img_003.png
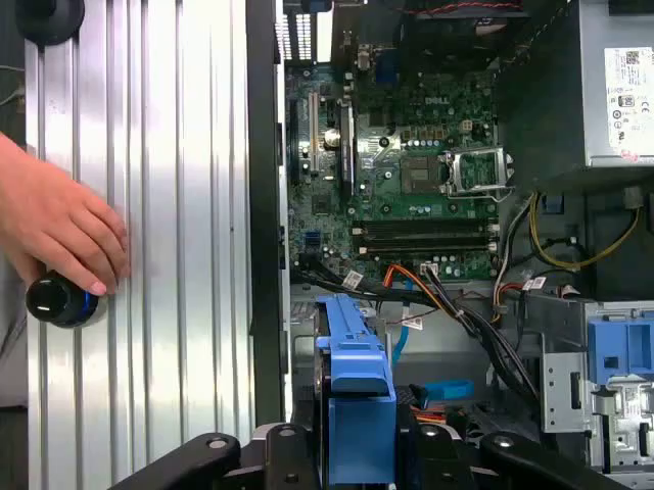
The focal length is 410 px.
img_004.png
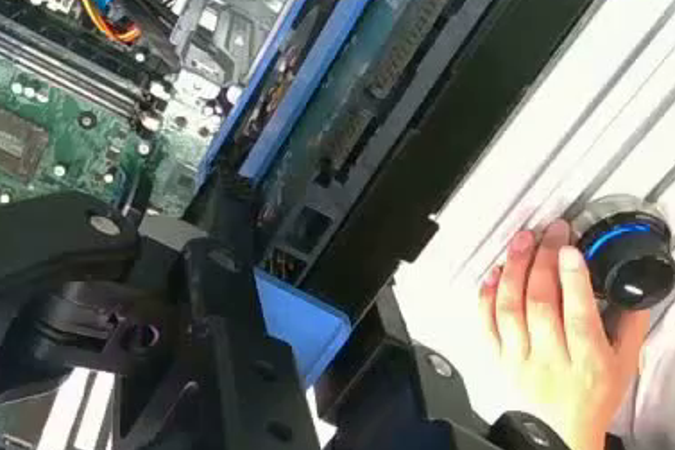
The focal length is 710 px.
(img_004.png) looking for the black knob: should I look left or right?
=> Right
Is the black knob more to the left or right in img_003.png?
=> Left
